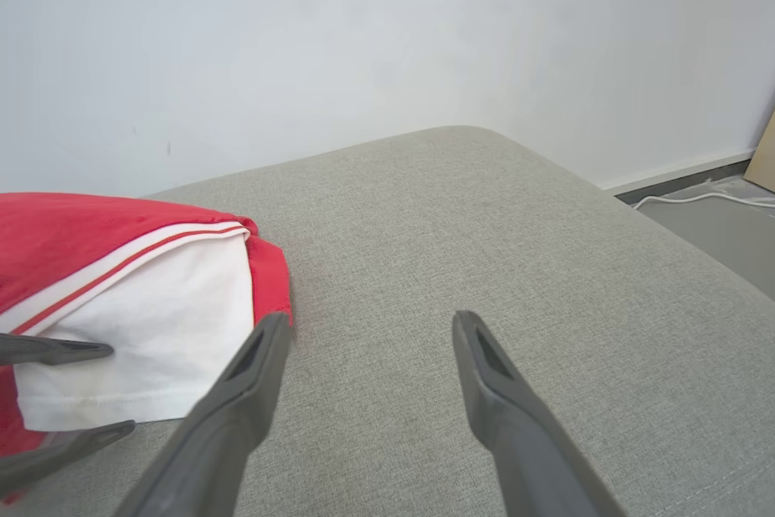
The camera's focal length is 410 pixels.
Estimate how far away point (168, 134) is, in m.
0.562
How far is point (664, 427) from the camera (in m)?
0.216
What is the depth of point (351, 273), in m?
0.297
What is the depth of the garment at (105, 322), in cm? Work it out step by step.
Actual span ~ 13.2 cm
Endpoints: (77, 195), (126, 418)
Apparent span = sqrt((126 - 77)**2 + (418 - 195)**2) = 228 px
Distance = focal length * actual span / apparent span = 410 * 13.2 / 228 = 23.7 cm
